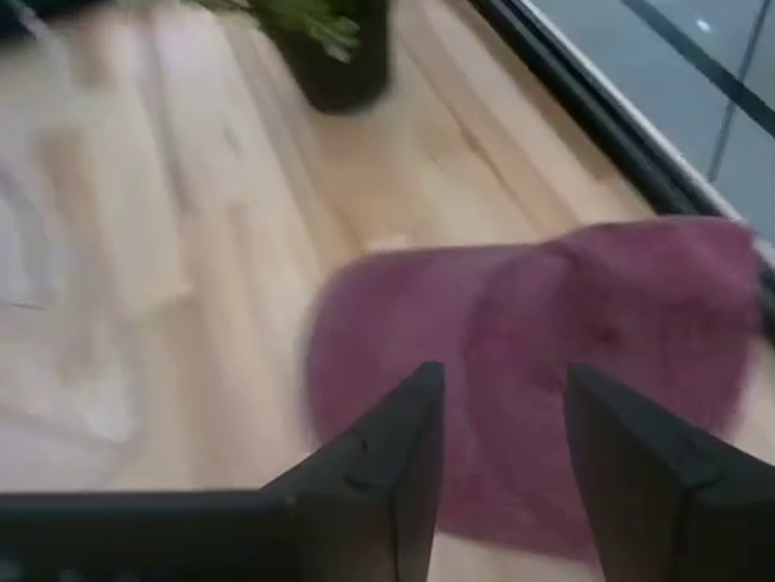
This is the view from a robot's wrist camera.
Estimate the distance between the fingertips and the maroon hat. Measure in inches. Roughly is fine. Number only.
5
